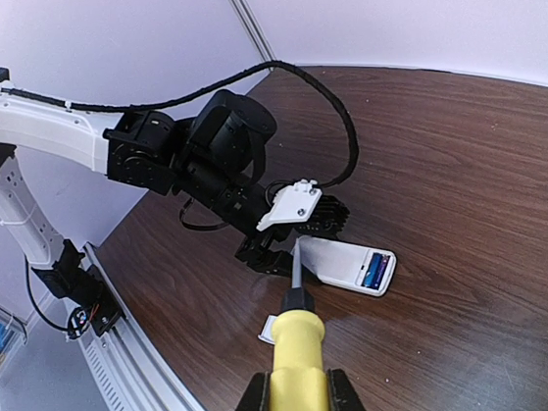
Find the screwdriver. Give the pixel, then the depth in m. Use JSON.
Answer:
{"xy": [299, 367], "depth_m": 0.085}

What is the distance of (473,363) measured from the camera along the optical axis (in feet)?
0.832

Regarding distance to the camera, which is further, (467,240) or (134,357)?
(134,357)

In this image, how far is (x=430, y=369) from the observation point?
272 millimetres

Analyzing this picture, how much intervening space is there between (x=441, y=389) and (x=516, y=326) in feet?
0.323

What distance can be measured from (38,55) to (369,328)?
78.6cm

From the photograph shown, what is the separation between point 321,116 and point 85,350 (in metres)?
0.632

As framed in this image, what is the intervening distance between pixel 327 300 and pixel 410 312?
0.323ft

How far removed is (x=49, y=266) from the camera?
452 millimetres

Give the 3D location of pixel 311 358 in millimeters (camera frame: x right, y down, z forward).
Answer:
(10, 44, 89)

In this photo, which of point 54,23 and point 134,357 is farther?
point 54,23

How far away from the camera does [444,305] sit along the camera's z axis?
0.307 meters

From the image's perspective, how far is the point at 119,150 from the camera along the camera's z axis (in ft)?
0.997

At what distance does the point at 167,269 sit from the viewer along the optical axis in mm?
545

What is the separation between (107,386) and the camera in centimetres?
42.6

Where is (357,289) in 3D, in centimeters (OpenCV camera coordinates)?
(9.3, 9.5, 35.7)

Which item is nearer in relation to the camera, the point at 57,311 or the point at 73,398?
the point at 73,398

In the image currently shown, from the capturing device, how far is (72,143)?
0.990 feet
